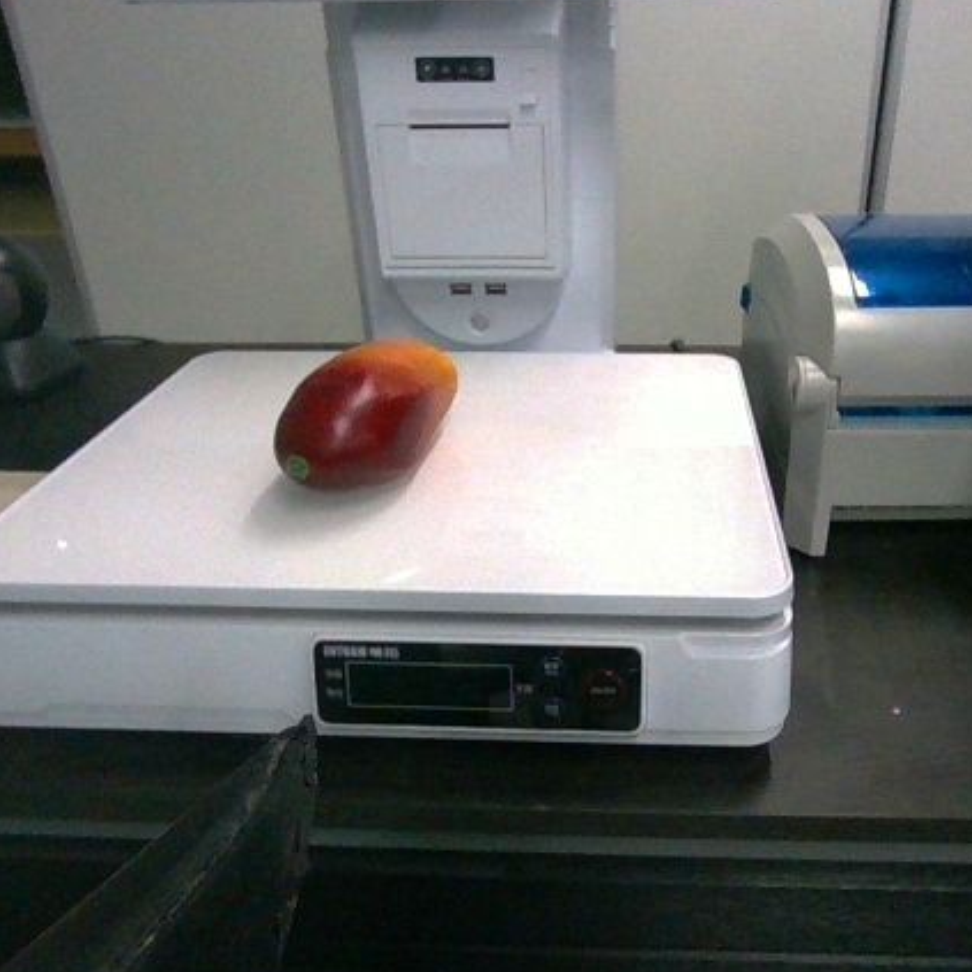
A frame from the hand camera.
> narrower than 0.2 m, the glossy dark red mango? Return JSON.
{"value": true}
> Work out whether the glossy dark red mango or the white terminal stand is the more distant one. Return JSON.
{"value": "white terminal stand"}
